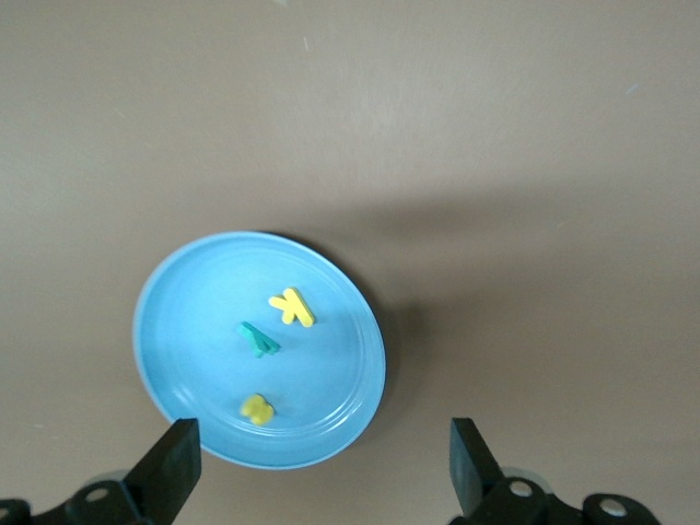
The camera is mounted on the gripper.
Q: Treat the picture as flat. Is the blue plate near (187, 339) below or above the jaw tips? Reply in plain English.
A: In the picture, the blue plate near (187, 339) is above the jaw tips.
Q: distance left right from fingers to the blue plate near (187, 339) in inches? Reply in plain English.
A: Seen from the wrist camera, the blue plate near (187, 339) is offset from the fingertips by 4.9 in to the left.
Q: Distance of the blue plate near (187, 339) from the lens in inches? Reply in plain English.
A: Measured from the camera, the blue plate near (187, 339) is 13.5 in away.
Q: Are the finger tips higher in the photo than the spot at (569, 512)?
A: Yes.
